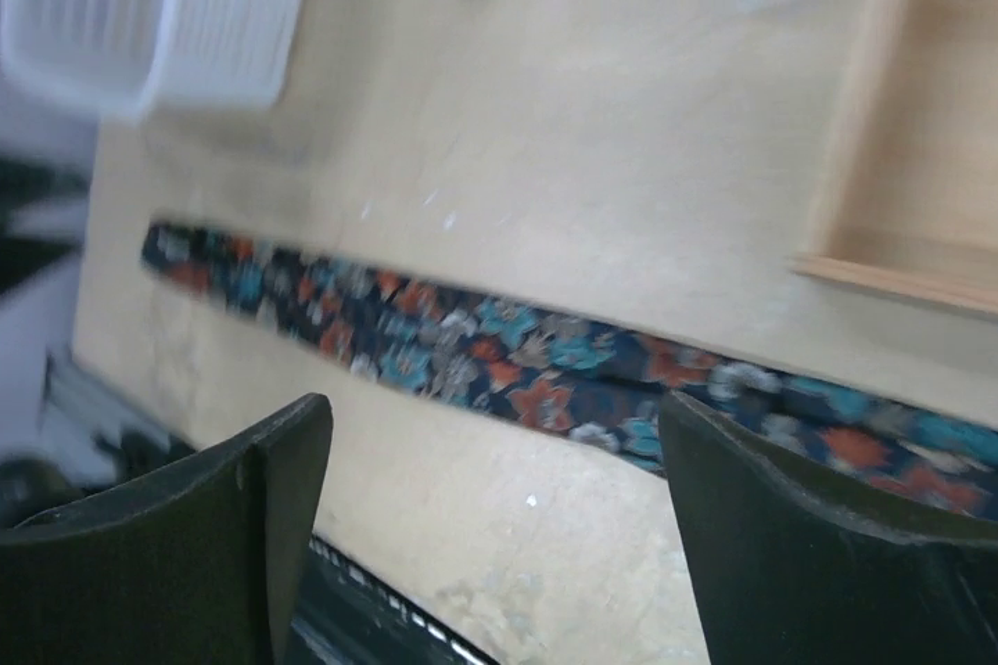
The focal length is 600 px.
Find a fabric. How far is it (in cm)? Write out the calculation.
Pixel: (552, 370)
Edge pixels: (594, 446), (625, 328)
Span in the image = √((625 − 594)² + (446 − 328)²) = 122 px
Physical span ≈ 6.0 cm
Depth = focal length × physical span / span in the image = 600 × 6.0 / 122 = 29.5 cm
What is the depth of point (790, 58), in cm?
25.2
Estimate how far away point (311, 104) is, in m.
0.425
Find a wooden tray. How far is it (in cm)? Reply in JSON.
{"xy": [944, 215], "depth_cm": 22.0}
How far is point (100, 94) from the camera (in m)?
0.378
